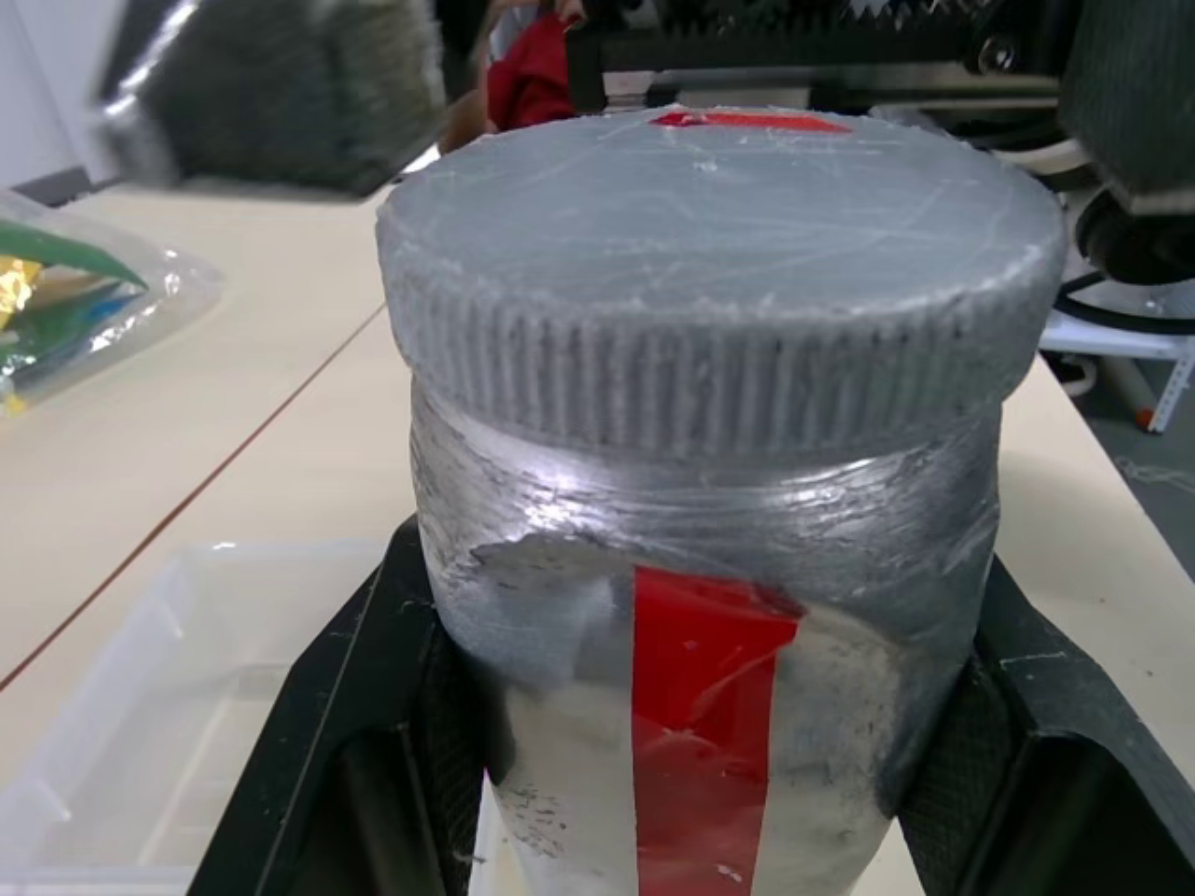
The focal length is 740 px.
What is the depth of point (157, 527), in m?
0.269
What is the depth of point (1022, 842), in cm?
6.0
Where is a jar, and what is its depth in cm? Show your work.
Position in the image: (721, 700)
Endpoints: (419, 502), (996, 502)
Apparent size = 996 - 419 = 577 px
Real size ~ 4.7 cm
Depth = focal length * real size / apparent size = 740 * 4.7 / 577 = 6.0 cm
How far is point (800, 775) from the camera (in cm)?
6.2
